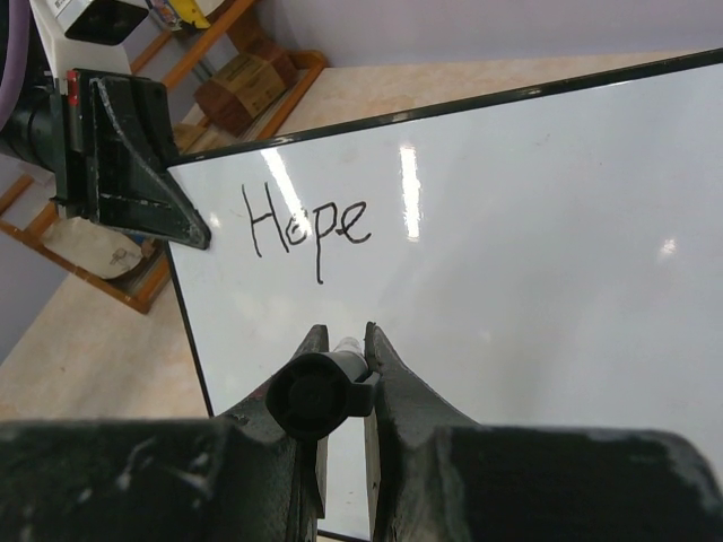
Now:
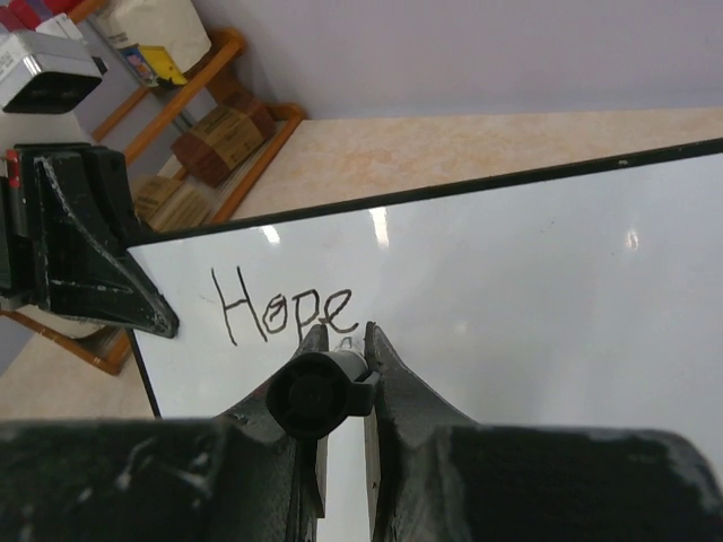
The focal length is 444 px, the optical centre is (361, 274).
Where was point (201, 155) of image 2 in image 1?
[224, 102]
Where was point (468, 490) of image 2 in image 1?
on the gripper
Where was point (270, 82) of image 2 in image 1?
[292, 29]
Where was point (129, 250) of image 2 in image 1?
[168, 169]
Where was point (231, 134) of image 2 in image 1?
[253, 81]
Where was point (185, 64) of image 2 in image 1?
[208, 7]
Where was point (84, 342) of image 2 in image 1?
[114, 282]
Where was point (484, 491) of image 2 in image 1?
on the gripper
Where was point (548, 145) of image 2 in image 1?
hidden
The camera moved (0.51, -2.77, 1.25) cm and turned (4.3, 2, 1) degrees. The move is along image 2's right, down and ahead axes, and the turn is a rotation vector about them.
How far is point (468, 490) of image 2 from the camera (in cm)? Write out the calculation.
In image 1: it moves with the camera, so can't triangulate
Estimated depth ~ 3.2 cm
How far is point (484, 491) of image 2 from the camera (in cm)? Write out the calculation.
In image 1: it moves with the camera, so can't triangulate
Estimated depth ~ 3.1 cm
